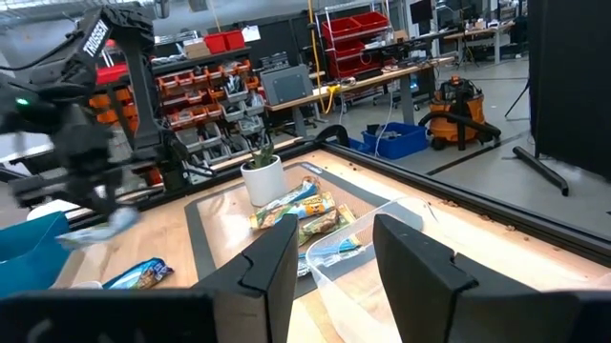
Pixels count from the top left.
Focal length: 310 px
how far point 509,53 from point 160,270
Use metres. Round it. Number only. 6.8
Distance, point 135,80 to point 426,50 (metres)? Round it. Number only. 3.8
Let me know the depth of point 160,270. Use metres. Round it. Number only. 0.4
closer one? point 135,80 / point 167,296 point 167,296
Which is further off, point 509,53 or point 525,152? point 509,53
What depth does the camera see point 220,122 at (metres)? Round it. Number only. 2.4
So is point 426,50 further from the camera than 2 m, would you say? Reply YES or NO. YES
Please compute the straight-line distance between point 220,122 and point 167,296. Use metres. Round it. Number only. 2.5
